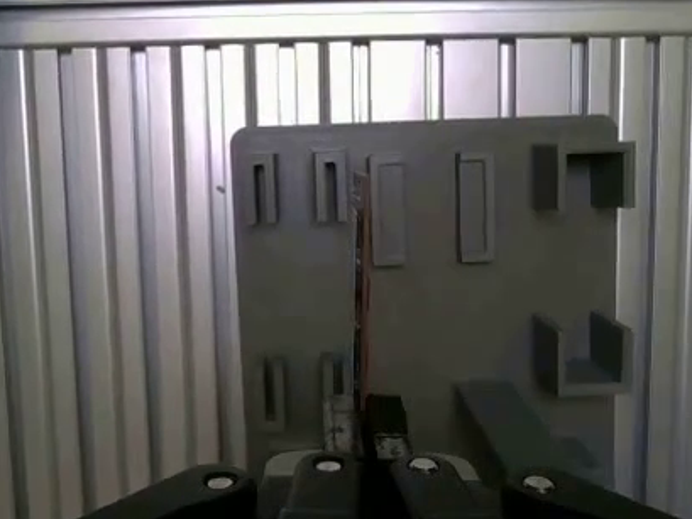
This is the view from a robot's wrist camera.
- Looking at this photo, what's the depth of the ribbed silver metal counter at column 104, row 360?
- I'd estimate 370 millimetres.
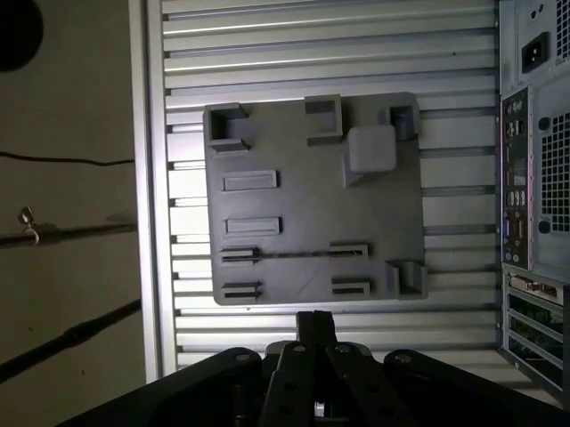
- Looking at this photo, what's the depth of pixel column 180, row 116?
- I'd estimate 374 millimetres.
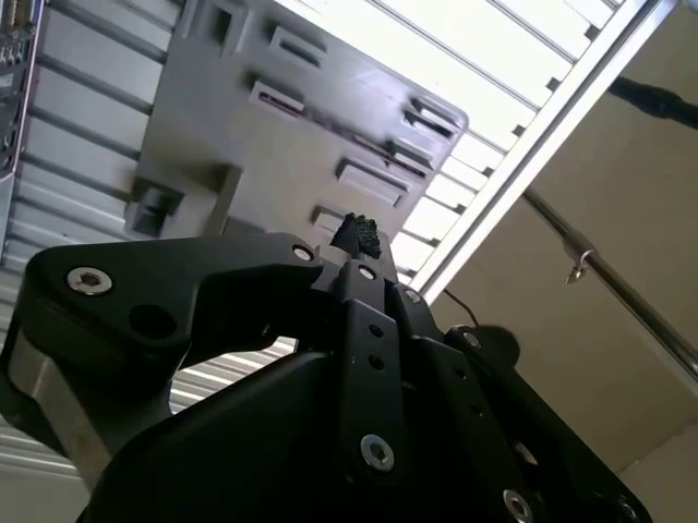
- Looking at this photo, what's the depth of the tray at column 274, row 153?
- I'd estimate 335 millimetres.
